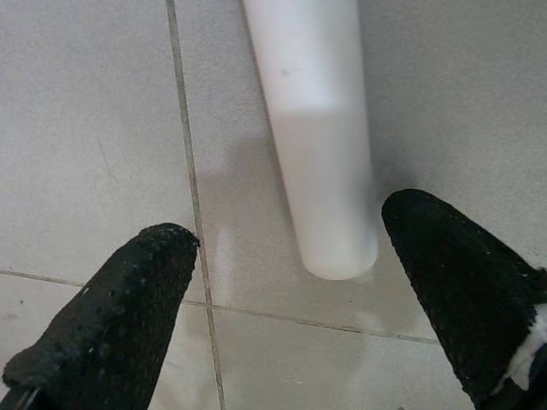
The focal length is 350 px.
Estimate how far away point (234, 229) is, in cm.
14.7
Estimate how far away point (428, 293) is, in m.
0.08
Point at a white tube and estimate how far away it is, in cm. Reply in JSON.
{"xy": [306, 40], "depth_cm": 8.4}
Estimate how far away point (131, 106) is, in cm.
13.2
